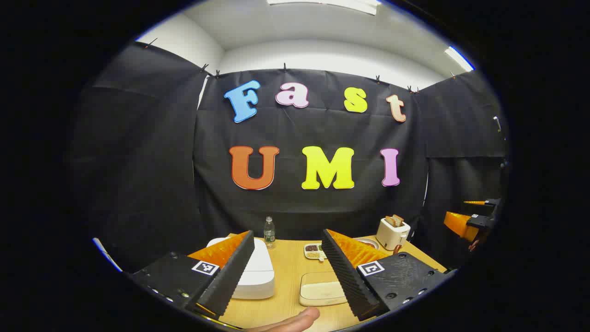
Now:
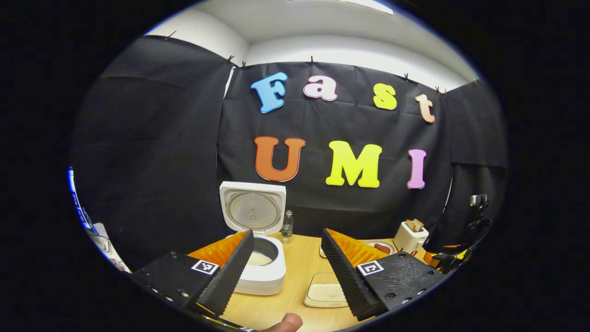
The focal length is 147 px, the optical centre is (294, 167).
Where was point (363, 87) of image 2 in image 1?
[334, 92]
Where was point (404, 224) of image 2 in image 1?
[383, 220]
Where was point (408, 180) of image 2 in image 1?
[382, 179]
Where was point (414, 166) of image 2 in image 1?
[387, 165]
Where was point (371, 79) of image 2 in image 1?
[342, 83]
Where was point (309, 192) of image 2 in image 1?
[287, 198]
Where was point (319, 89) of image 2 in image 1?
[291, 96]
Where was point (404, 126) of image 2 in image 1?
[376, 127]
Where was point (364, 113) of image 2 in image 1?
[335, 117]
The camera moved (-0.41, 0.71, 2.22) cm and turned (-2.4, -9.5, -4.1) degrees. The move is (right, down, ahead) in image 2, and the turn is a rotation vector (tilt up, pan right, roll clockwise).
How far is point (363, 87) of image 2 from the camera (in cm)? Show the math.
Match in image 1: (334, 92)
Lens distortion: too large to triangulate
Depth: about 73.1 cm
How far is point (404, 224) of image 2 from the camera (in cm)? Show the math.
Match in image 1: (383, 220)
Lens distortion: too large to triangulate
Depth: about 55.3 cm
